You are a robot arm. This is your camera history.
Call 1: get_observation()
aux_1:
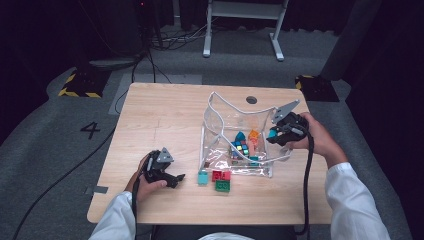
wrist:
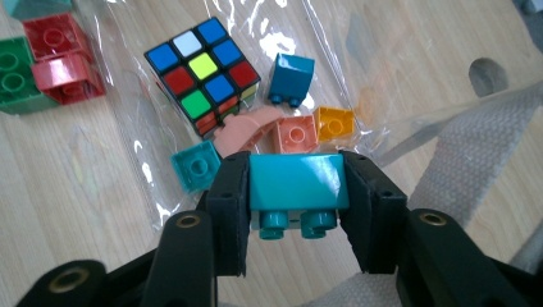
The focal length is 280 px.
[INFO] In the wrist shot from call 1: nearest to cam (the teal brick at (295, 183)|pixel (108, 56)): the teal brick at (295, 183)
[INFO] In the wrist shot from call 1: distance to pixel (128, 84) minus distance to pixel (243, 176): 0.145 m
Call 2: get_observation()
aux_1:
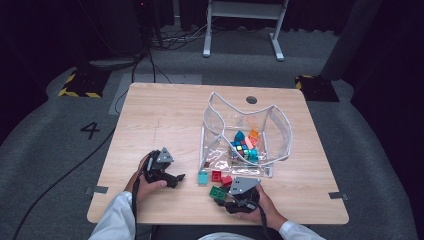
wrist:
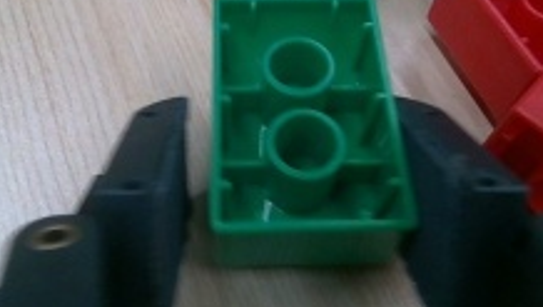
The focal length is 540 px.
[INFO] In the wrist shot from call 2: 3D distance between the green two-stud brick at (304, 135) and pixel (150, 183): 0.027 m
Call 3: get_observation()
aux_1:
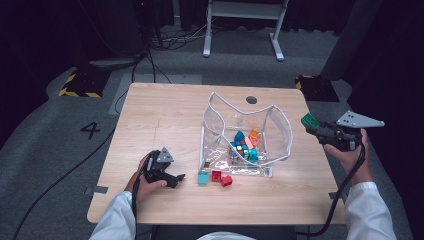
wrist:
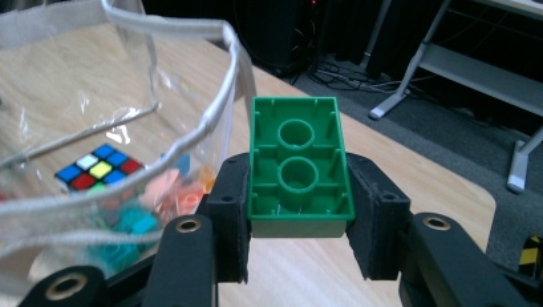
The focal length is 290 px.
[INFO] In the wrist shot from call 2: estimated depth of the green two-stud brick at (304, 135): 0.086 m
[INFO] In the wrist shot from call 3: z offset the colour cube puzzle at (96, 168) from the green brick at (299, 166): 0.175 m
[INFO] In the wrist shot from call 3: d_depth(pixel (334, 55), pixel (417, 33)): 0.418 m
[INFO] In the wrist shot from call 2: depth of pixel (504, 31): 0.105 m
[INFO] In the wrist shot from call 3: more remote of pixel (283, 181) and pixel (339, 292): pixel (339, 292)
